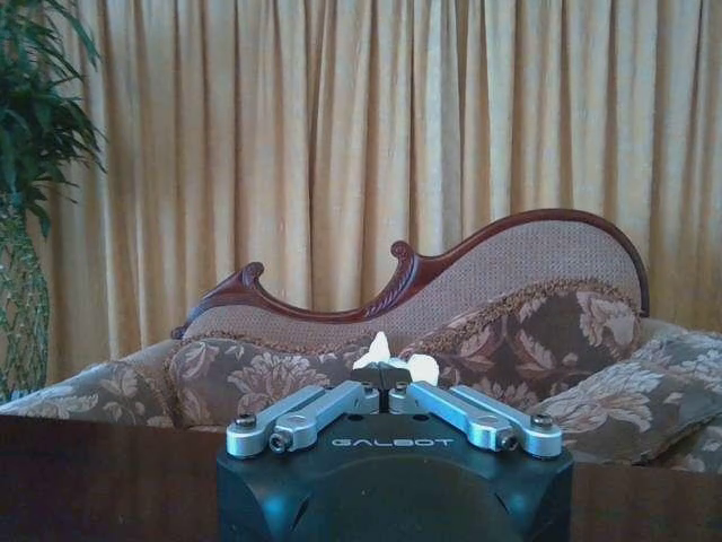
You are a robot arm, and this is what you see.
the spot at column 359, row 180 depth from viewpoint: 2.107 m
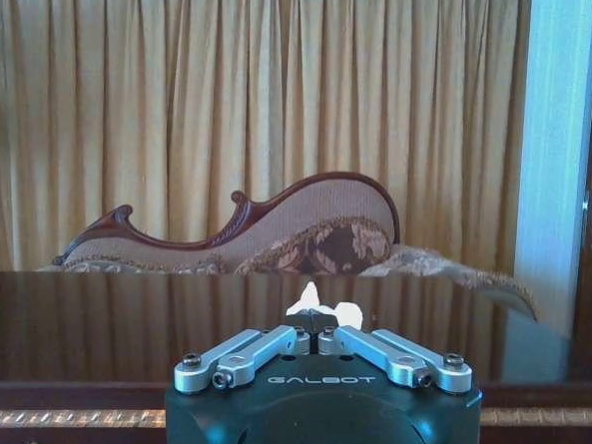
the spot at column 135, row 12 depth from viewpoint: 2.345 m
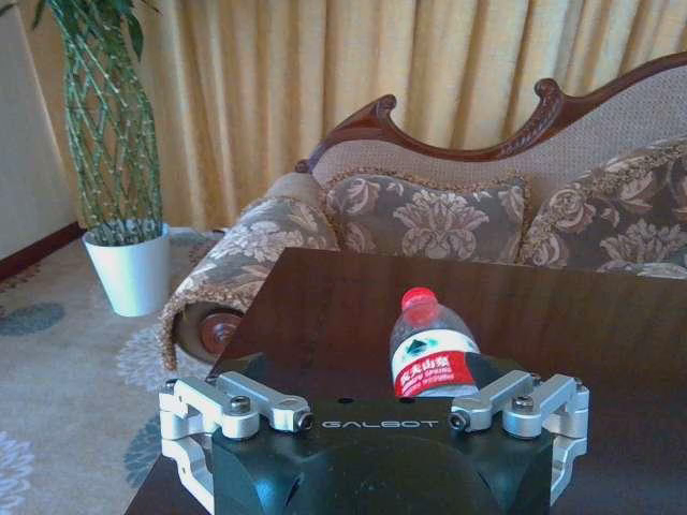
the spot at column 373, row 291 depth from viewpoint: 0.465 m
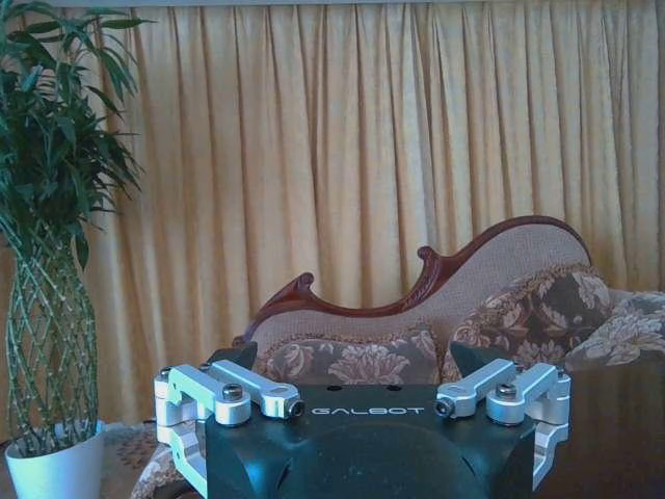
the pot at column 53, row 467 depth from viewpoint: 1.512 m
